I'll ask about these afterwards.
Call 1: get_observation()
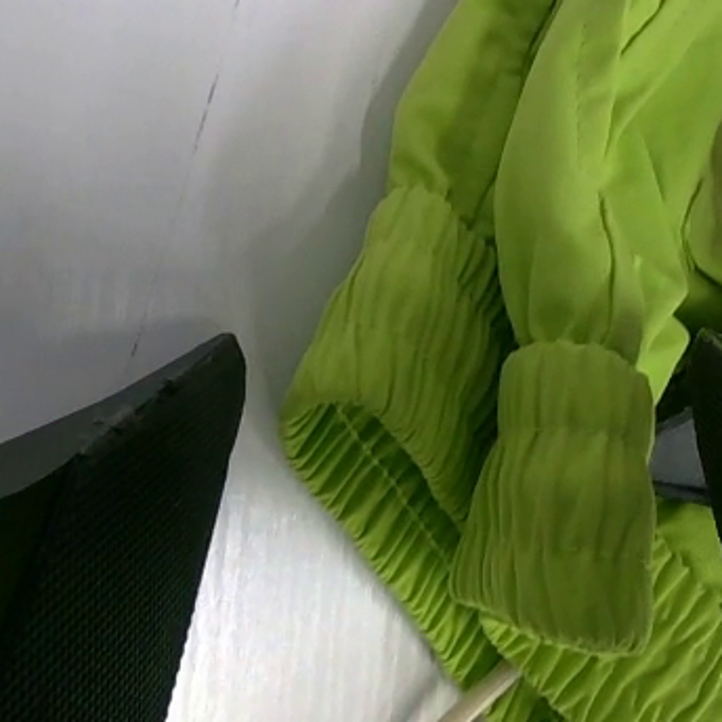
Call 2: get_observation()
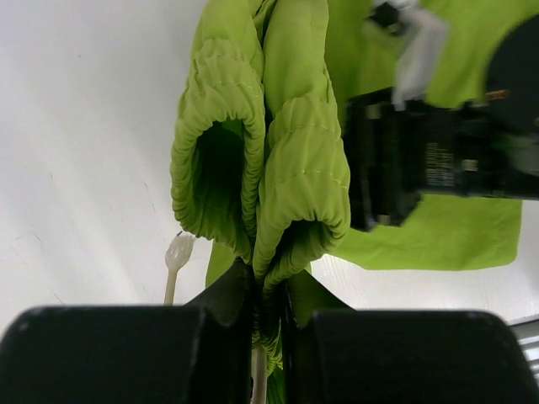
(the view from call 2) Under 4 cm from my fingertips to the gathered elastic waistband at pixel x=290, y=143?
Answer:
Nope
